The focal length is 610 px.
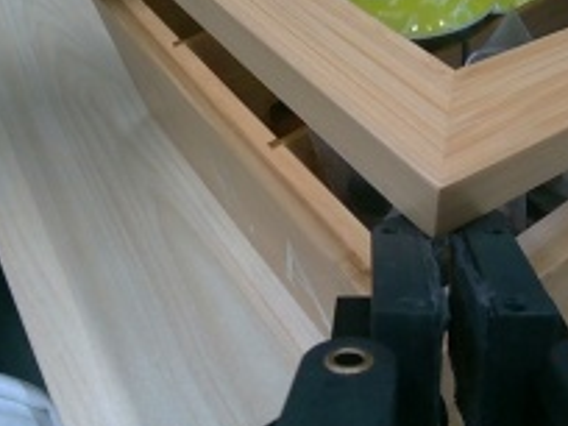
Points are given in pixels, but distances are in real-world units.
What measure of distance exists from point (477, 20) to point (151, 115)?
0.19m

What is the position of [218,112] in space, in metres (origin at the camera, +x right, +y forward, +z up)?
(-0.019, 0.189, 0.030)

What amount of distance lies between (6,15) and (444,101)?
40.2 centimetres

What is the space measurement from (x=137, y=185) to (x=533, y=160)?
0.741 ft

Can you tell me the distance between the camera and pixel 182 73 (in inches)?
8.20

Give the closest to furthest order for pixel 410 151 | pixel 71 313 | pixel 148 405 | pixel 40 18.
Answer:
pixel 410 151, pixel 148 405, pixel 71 313, pixel 40 18

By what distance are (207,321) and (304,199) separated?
9.3 cm

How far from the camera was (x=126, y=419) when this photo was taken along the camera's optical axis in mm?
213

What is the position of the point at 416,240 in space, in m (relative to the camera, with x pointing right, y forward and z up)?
(0.020, 0.091, -0.004)

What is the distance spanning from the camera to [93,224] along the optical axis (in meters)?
0.28

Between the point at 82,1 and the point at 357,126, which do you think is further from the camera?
the point at 82,1

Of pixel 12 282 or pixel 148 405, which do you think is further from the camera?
pixel 12 282

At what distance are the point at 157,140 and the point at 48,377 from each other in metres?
0.12

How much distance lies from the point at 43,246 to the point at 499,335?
24.3cm

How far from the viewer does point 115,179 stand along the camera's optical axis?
0.973 ft

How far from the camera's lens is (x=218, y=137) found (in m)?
0.19

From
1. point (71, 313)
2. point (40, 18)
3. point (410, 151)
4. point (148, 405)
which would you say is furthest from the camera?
point (40, 18)

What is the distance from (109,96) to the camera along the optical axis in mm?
342

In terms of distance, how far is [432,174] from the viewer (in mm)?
85

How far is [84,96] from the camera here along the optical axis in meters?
0.35

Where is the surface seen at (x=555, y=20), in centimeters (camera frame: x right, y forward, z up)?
(9.5, 20.0, 6.8)

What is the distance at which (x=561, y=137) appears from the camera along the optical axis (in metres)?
0.09
